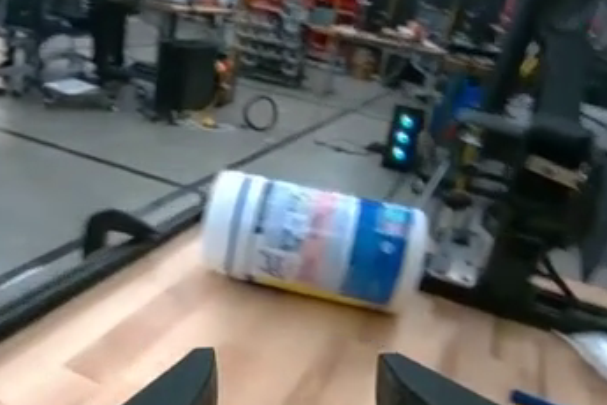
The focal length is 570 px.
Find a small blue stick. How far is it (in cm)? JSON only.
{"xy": [532, 402], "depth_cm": 47.9}
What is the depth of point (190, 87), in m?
4.300
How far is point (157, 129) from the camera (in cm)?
405.2
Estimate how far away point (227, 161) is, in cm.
369.5
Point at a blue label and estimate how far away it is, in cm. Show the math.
Location: (384, 224)
Opposite edges: (366, 302), (387, 205)
Apparent span = √((387 - 366)² + (302 - 205)²) = 99 px
True span ≈ 9.4 cm
Depth = focal length · true span / apparent span = 570 · 9.4 / 99 = 54.1 cm
